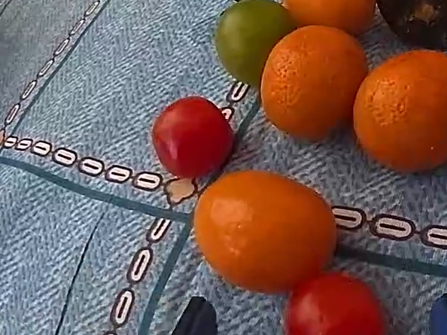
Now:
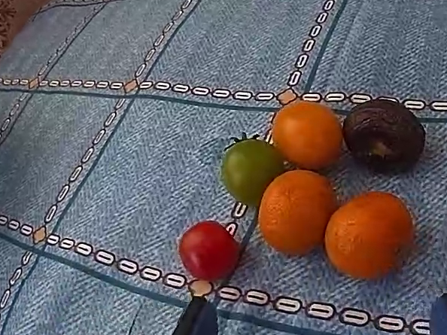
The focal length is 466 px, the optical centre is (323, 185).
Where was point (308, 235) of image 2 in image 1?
[330, 109]
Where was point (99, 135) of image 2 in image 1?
[78, 25]
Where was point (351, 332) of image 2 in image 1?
[388, 248]
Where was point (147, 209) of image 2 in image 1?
[121, 97]
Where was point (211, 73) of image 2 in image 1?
out of view
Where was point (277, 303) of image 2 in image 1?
hidden
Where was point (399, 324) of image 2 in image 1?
out of view
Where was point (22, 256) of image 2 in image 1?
out of view
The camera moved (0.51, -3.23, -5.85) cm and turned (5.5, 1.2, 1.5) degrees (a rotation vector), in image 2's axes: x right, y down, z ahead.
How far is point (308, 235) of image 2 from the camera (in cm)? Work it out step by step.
In image 1: (330, 109)
Lens distortion: small
With the camera's turn undone = (330, 109) rotated by (-5.5, -1.2, -1.5) degrees = (319, 154)
Shift in y = 154 - 235 = -81 px
Pixels from centre = 154 - 185 = -31 px
Depth = (focal length * move down - pixels from centre * move ahead) / shift = (466 * (-3.23) - (-31) * (-5.85)) / (-81) = (-1505.18 - 181.35) / (-81) = -1686.53 / (-81) = 20.8 cm
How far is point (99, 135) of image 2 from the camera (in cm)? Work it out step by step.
In image 1: (78, 25)
Lens distortion: too large to triangulate
Depth by eye ≈ 29.8 cm
